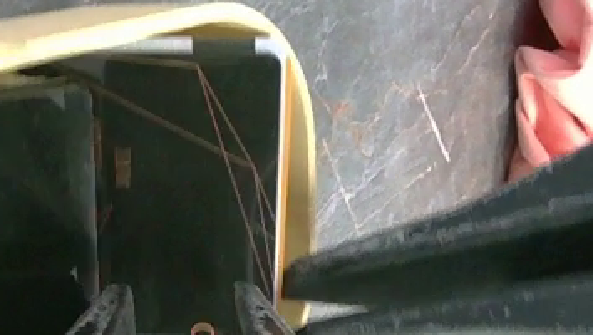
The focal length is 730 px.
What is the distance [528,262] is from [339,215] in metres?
0.131

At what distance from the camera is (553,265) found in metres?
0.172

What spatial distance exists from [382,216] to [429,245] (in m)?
0.175

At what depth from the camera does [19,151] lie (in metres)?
0.121

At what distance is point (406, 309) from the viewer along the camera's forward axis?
0.155 m

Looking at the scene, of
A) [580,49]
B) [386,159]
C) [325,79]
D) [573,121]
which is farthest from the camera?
[573,121]

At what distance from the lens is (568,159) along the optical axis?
0.165 meters

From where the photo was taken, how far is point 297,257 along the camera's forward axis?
0.547 feet

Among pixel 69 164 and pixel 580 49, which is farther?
pixel 580 49

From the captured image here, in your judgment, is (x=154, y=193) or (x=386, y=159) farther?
(x=386, y=159)

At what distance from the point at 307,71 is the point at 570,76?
8.93 inches

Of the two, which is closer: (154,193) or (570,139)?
(154,193)

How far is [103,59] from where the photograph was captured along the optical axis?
0.142m

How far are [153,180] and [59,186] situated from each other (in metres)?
0.024

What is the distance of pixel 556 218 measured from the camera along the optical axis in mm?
159

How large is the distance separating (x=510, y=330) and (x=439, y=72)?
0.235m

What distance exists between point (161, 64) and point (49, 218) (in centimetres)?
3.9

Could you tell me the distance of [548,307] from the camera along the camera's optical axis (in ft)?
0.486

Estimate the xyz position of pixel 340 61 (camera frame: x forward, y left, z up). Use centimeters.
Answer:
(27.8, -1.5, 3.9)

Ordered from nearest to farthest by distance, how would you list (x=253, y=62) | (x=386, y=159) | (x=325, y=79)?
(x=253, y=62), (x=325, y=79), (x=386, y=159)

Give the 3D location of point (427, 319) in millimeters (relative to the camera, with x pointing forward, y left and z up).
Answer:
(152, -26, -31)

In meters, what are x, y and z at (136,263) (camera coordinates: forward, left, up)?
(0.156, 0.035, -0.021)

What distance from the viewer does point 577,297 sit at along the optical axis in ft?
0.485
